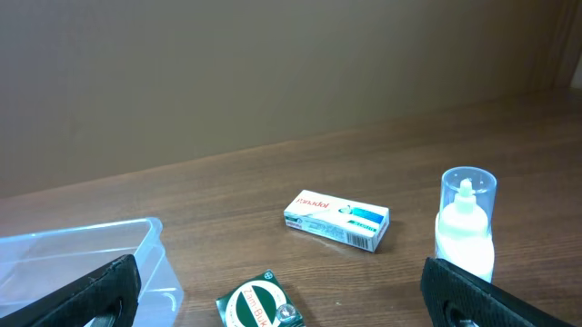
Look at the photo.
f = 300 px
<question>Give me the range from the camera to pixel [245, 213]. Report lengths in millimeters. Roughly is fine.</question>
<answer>437 mm</answer>
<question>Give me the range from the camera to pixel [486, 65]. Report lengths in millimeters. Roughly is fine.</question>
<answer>569 mm</answer>
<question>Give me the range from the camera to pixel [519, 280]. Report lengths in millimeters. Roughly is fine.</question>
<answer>262 mm</answer>
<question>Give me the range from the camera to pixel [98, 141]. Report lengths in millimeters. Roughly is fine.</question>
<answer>627 mm</answer>
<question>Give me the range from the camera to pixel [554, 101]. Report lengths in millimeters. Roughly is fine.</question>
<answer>540 mm</answer>
